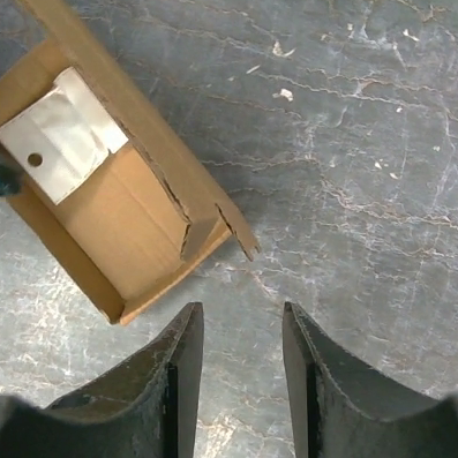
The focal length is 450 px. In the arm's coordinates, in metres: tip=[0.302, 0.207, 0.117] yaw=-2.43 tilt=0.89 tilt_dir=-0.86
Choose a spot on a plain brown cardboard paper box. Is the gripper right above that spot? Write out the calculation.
Plain brown cardboard paper box: at (151, 214)
Going straight down, the gripper lands at: (243, 291)
Offset right in the image ≈ -0.051 m
Offset up in the image ≈ 0.044 m
Image right, in the arm's axes = (cos(yaw), sin(yaw)) = (cos(-2.43), sin(-2.43)) = (-0.757, -0.653)
Image up, in the arm's axes = (-sin(yaw), cos(yaw)) = (0.653, -0.757)
Move = offset right × image right + offset up × image up = -0.051 × (-0.757, -0.653) + 0.044 × (0.653, -0.757) = (0.067, 0.000) m
New position = tip + move = (0.302, 0.207) + (0.067, 0.000) = (0.369, 0.207) m
Length of the move = √(0.067² + 0.000²) = 0.067 m
Lined up (within 0.02 m)? 0.067 ≥ 0.02, so no
